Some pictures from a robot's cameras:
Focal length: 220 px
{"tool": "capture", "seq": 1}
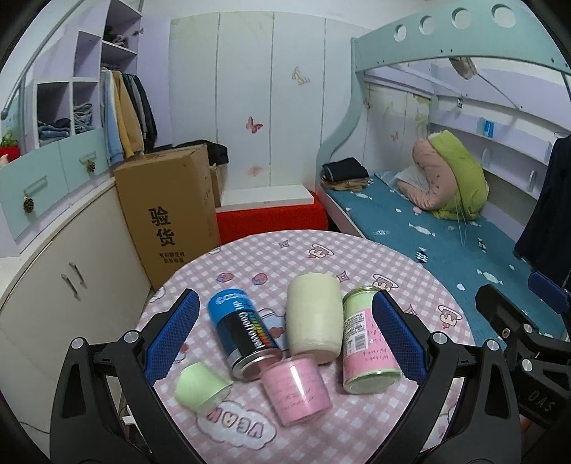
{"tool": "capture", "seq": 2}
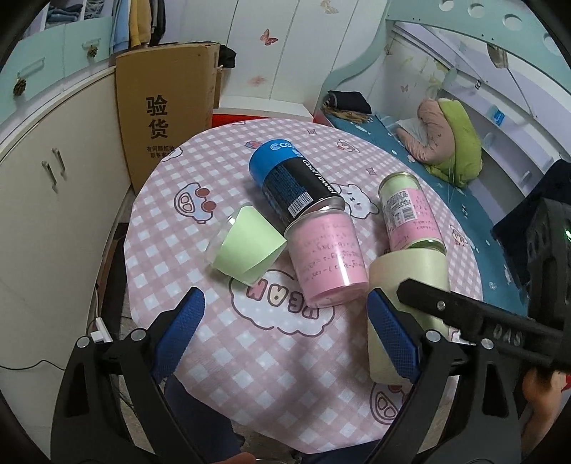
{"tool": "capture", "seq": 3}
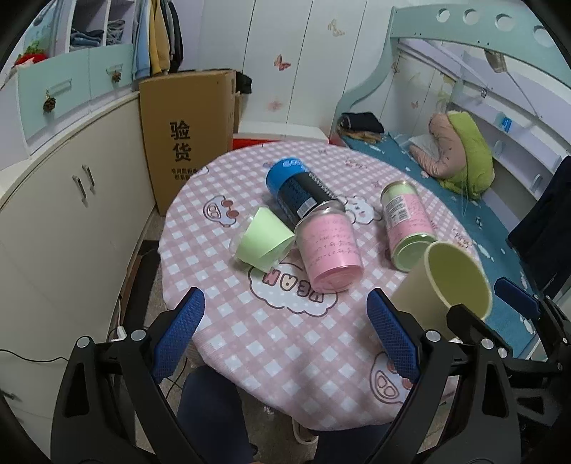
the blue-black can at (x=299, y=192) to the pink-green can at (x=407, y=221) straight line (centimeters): 13.9
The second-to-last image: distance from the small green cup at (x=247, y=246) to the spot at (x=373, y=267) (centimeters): 10.4
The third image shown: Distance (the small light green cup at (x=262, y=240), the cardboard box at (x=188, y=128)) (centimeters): 93.2
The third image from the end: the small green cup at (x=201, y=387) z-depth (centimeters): 16.7
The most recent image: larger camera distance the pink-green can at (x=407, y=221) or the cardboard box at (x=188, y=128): cardboard box
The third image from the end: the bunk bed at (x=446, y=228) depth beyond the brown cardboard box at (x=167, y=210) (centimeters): 14.6
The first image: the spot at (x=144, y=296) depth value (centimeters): 103.5
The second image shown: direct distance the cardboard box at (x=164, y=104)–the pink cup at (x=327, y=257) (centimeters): 96.4
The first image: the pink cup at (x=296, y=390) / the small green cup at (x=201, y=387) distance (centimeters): 9.5
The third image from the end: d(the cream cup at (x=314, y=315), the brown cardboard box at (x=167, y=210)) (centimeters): 91.7
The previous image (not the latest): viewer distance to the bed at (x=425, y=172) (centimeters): 119.1
